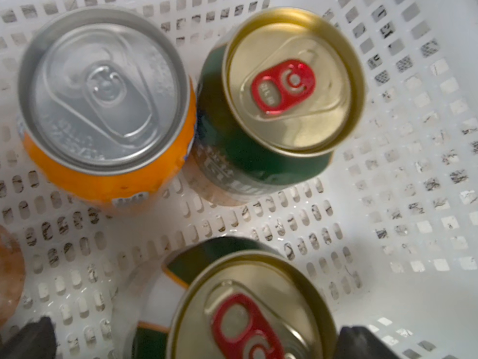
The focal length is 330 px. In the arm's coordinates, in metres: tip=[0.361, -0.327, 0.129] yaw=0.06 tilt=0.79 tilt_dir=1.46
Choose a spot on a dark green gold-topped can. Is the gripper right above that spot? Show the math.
Dark green gold-topped can: pixel (247, 358)
Where the gripper would land: (194, 340)
Gap right in the picture ≈ 0.016 m
Gap up in the picture ≈ -0.005 m
Picture right, in the arm's axes = (cos(yaw), sin(yaw)) = (cos(0.06), sin(0.06)) = (0.998, 0.060)
Picture up, in the arm's axes = (-sin(yaw), cos(yaw)) = (-0.060, 0.998)
Move = gap right · picture right + gap up · picture up = 0.016 · (0.998, 0.060) + (-0.005) · (-0.060, 0.998) = (0.016, -0.004) m
New position = tip + move = (0.361, -0.327) + (0.016, -0.004) = (0.377, -0.331) m
Distance to move = √(0.016² + (-0.004)²) = 0.016 m
Lined up (within 0.02 m)? 0.016 < 0.02, so yes
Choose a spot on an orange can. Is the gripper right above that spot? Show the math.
Orange can: pixel (107, 99)
Where the gripper would land: (194, 340)
Gap right in the picture ≈ -0.028 m
Gap up in the picture ≈ 0.065 m
Picture right, in the arm's axes = (cos(yaw), sin(yaw)) = (cos(0.06), sin(0.06)) = (0.998, 0.060)
Picture up, in the arm's axes = (-sin(yaw), cos(yaw)) = (-0.060, 0.998)
Move = gap right · picture right + gap up · picture up = -0.028 · (0.998, 0.060) + 0.065 · (-0.060, 0.998) = (-0.032, 0.063) m
New position = tip + move = (0.361, -0.327) + (-0.032, 0.063) = (0.329, -0.264) m
Distance to move = √((-0.032)² + 0.063²) = 0.071 m
Lined up (within 0.02 m)? 0.071 ≥ 0.02, so no
